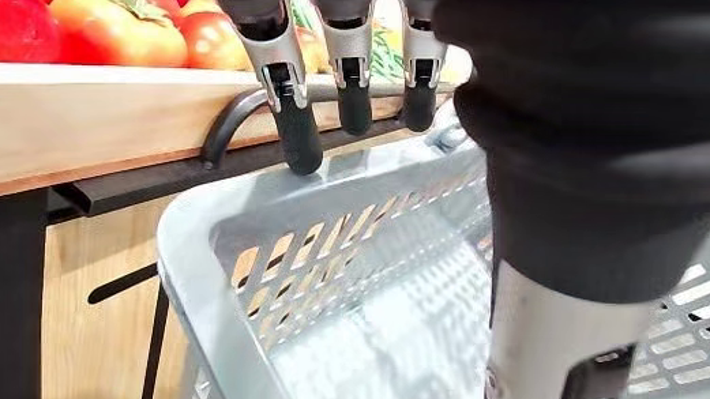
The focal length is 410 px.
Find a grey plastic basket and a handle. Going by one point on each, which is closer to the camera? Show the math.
Grey plastic basket: pixel (369, 311), depth ≈ 34.4 cm
Handle: pixel (297, 130), depth ≈ 14.4 cm
Compare the depths: 14.4 < 34.4
Closer: handle
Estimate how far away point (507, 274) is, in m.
0.08
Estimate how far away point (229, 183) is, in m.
0.14
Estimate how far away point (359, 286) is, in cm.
32.5
